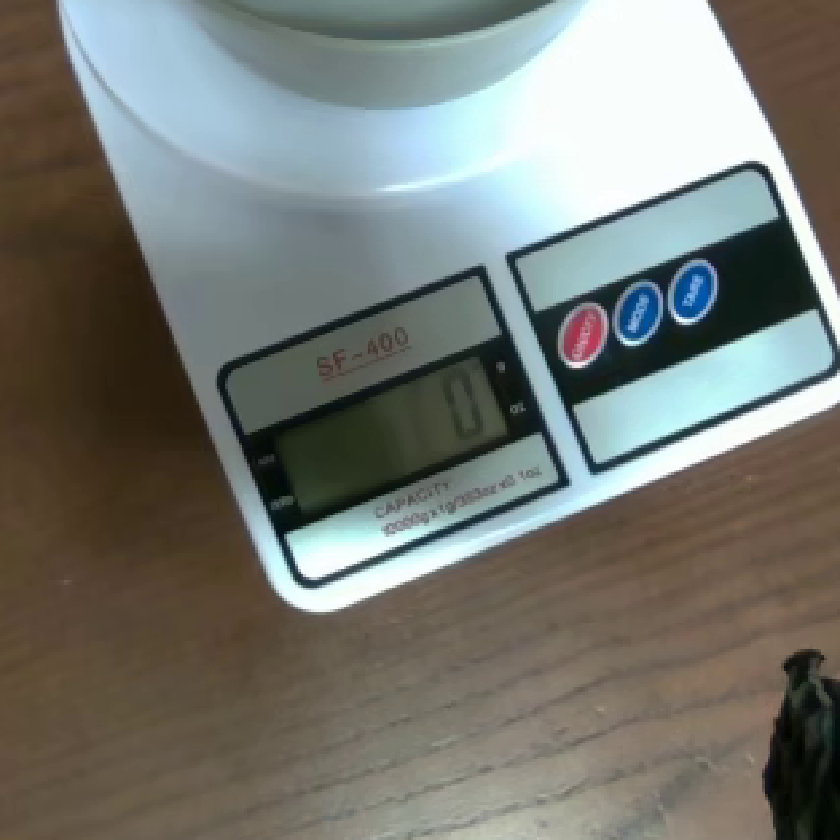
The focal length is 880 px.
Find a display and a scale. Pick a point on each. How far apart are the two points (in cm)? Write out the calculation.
Display: pixel (374, 444), depth ≈ 20.1 cm
Scale: pixel (500, 288), depth ≈ 20.5 cm
Gap in the image plane ≈ 4.7 cm
Depth gap = 20.5 - 20.1 = 0.4 cm
Total distance = √(gap in the image plane² + depth gap²) = √(4.7² + 0.4²) = 4.7 cm
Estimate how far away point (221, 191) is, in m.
0.204
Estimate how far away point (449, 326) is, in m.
0.203
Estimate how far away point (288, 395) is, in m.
0.201
